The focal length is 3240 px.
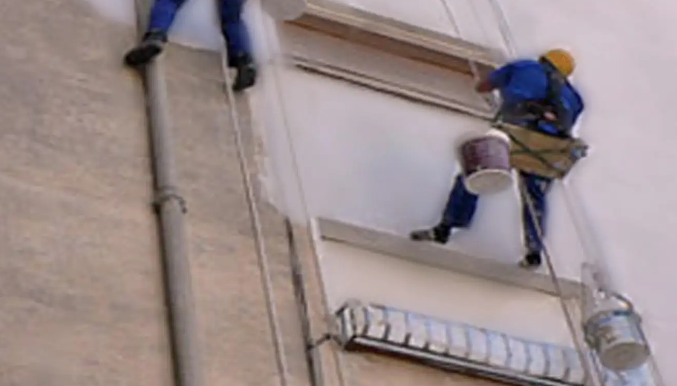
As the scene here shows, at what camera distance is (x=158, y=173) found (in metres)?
11.9

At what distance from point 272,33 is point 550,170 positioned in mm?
1617

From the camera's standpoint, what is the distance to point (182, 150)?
12.4 meters

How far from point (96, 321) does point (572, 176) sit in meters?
4.84

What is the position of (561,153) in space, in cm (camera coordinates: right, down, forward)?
(93, -16, 1345)

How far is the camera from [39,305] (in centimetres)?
1047

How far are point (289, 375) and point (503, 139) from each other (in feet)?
6.26

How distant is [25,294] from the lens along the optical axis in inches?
412

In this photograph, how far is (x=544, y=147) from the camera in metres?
13.4

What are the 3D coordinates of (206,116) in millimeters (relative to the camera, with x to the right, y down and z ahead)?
(-524, -304, 12848)

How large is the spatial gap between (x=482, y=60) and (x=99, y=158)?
4.32m

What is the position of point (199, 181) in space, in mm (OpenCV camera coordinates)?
(-522, -42, 12187)

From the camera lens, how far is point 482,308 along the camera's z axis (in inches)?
503

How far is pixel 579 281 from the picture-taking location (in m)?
13.5

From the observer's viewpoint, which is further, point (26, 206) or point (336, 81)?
point (336, 81)

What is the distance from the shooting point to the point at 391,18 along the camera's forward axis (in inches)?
609

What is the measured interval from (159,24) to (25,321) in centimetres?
276

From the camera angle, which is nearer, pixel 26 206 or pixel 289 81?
pixel 26 206

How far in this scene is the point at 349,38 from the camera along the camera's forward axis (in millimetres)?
15084

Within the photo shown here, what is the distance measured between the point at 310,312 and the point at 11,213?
1.33 metres
